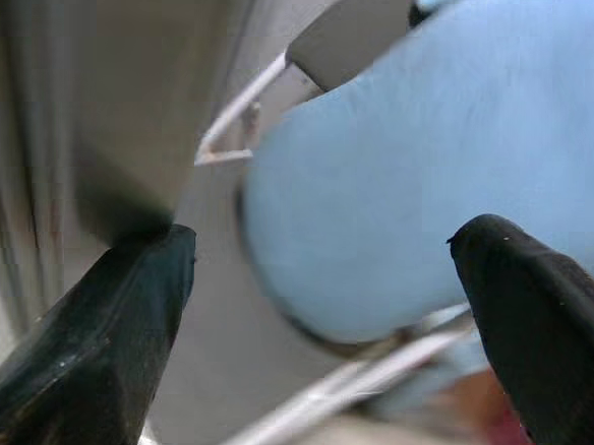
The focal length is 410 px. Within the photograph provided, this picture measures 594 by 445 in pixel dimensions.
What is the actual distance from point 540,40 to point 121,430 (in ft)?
1.404

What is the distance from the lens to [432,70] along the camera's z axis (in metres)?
0.394

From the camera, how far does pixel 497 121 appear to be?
0.364 meters

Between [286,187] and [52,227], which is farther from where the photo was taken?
[286,187]

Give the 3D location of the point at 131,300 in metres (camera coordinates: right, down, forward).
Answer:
(-0.026, 0.012, 0.064)

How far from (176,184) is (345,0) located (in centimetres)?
51.2

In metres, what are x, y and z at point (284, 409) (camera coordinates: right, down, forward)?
(-0.014, 0.211, 0.468)

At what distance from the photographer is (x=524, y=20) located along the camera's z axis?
36.8cm

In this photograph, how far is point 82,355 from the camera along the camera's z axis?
0.055 m

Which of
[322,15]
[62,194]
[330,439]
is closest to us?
[62,194]

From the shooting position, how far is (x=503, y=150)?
1.177 feet

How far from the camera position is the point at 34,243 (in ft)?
0.291

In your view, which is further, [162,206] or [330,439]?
[330,439]

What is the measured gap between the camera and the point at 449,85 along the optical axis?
15.24 inches

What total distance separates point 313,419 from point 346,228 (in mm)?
232

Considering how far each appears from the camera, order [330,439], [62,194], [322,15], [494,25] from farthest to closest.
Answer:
[330,439] → [322,15] → [494,25] → [62,194]

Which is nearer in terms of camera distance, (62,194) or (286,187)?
(62,194)

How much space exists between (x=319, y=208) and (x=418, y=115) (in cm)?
14.2

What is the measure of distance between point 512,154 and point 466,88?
7.6cm

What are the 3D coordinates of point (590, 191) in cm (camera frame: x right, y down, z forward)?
(23.3, -2.5, 32.7)

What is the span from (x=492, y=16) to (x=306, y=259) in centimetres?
30.5

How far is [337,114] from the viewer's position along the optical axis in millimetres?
454

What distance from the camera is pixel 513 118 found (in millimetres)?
358
